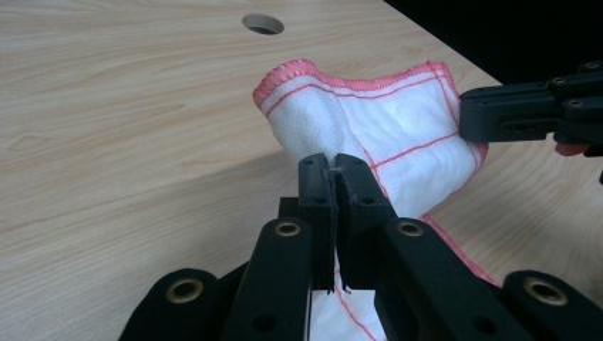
I'd like the distance from the camera to the cloth at [384, 121]. Say it as you would aloud. six inches
how much farther is the point at [441, 67] compared to the point at [266, 90]
Say it as you would aloud. three inches
The point at [532, 168] and the point at [235, 19]: which one is nearer to the camera? the point at [532, 168]
How far is it from the cloth at [384, 121] over to the point at [259, 168]? Say it as you would aloud. four inches
What's the z-distance of the point at [474, 147] from the camera? Say it as you would aloud. seven inches
The point at [259, 168] nearer to the lens than the point at [233, 70]? Write 1 for yes and 0 for no. 1
